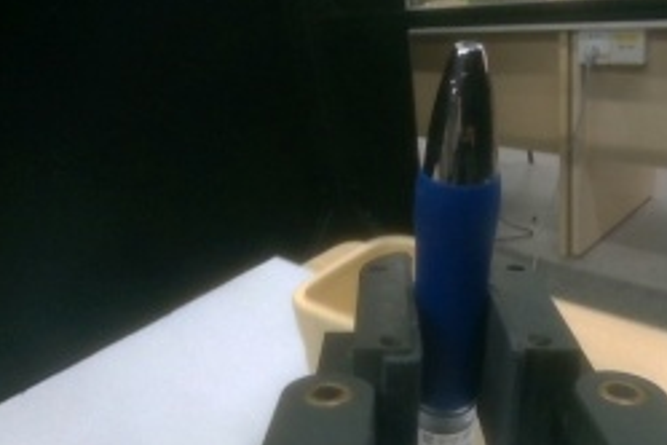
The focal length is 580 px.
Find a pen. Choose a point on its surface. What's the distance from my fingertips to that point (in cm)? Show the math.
Where the fingertips would meet: pixel (433, 294), depth ~ 11.2 cm
Pen: pixel (456, 180), depth ~ 7.9 cm
Ahead = object depth - fingertip depth = 7.9 - 11.2 = -3.3 cm
Right of the fingertips ~ 0.1 cm
Down from the fingertips ~ -1.7 cm
Straight-line distance = sqrt(ahead**2 + right**2 + down**2) = sqrt((-3.3)**2 + 0.1**2 + (-1.7)**2) = 3.7 cm
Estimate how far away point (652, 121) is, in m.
1.515
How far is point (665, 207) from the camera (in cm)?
207.8
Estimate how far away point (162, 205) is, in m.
1.122
